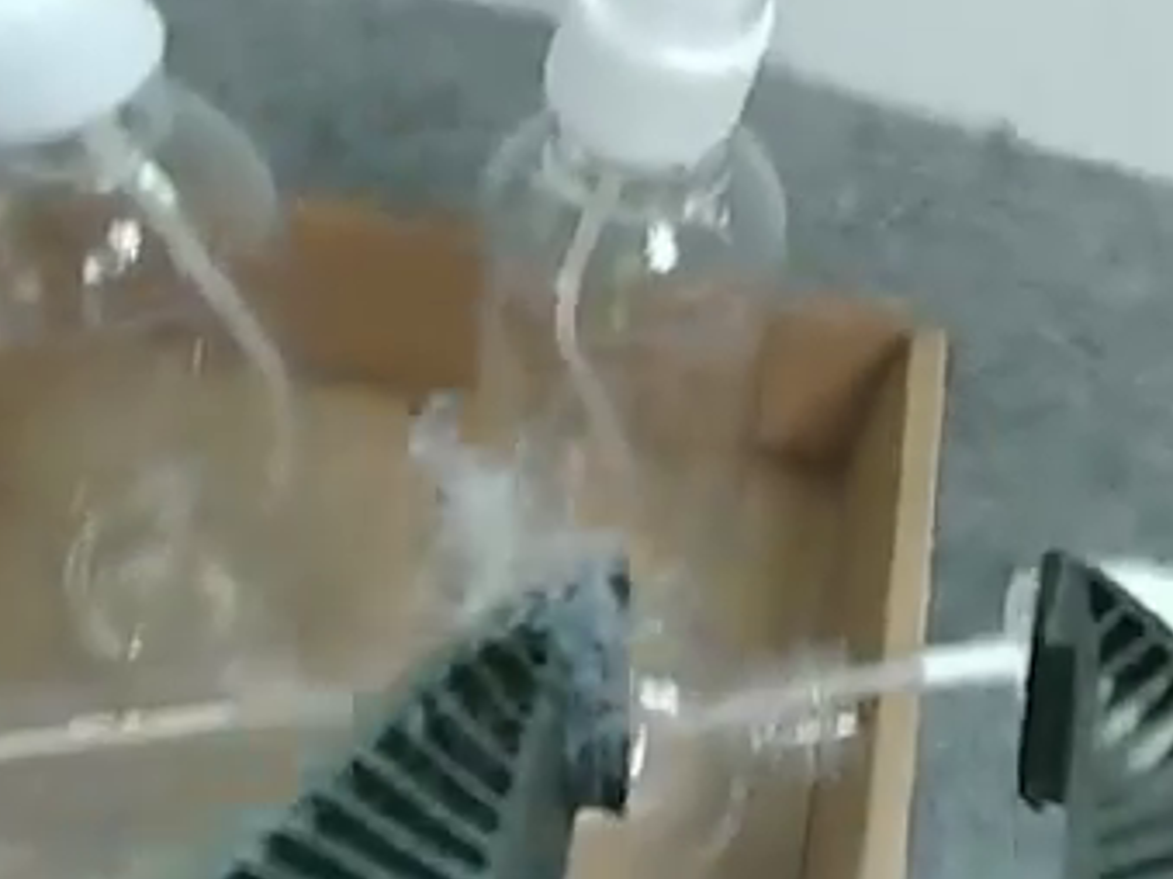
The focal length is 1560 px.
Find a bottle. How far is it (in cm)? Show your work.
Position in the image: (628, 209)
Edges: (490, 172), (781, 187)
Size in pixels = √((781 - 490)² + (187 - 172)²) = 291 px
True size ≈ 3.5 cm
Depth = focal length · true size / size in pixels = 1560 · 3.5 / 291 = 18.8 cm
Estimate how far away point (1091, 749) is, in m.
0.103
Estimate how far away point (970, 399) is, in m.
0.296
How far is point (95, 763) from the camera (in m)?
0.227
